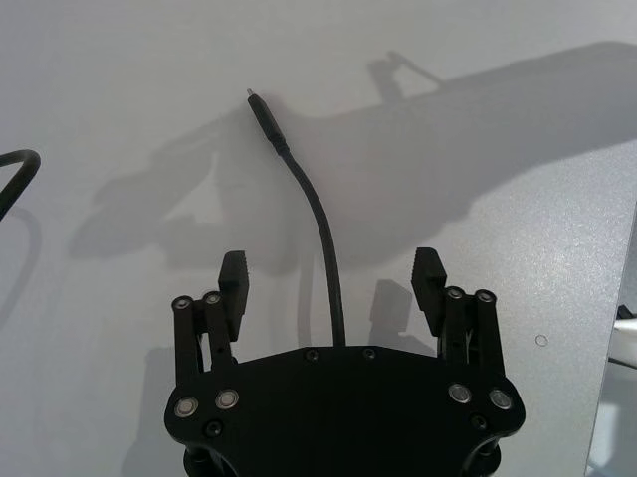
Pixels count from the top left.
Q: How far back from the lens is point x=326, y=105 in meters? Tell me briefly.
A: Looks like 0.255 m.
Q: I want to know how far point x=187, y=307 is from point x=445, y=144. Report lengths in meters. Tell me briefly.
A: Around 0.181 m, point to point.
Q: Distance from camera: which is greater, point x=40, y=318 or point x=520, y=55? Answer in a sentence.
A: It would be point x=520, y=55.
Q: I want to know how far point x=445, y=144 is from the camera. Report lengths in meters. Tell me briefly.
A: Maybe 0.244 m.
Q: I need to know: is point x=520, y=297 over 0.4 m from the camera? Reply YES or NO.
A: NO
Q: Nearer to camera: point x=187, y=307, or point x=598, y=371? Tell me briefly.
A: Should be point x=187, y=307.
